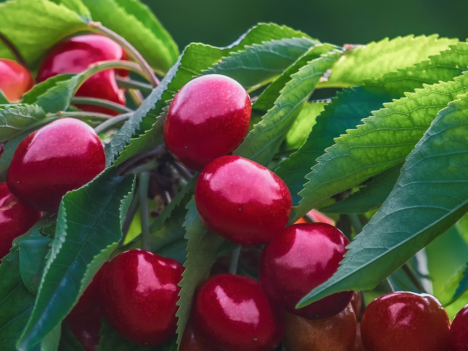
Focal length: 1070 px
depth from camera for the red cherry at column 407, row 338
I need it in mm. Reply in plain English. Around 244 mm.
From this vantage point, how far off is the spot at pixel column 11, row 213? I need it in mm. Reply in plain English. Approximately 252 mm.
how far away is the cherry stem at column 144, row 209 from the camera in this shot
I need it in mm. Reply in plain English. Around 255 mm.
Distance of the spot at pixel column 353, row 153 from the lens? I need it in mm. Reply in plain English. Somewhere near 232 mm.
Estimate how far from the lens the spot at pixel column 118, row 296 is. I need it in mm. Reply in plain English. It's 235 mm away.
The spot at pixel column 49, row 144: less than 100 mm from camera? no
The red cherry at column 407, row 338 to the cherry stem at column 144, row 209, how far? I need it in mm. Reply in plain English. I get 68 mm.
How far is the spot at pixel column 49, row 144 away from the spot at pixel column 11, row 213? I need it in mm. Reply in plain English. roughly 21 mm
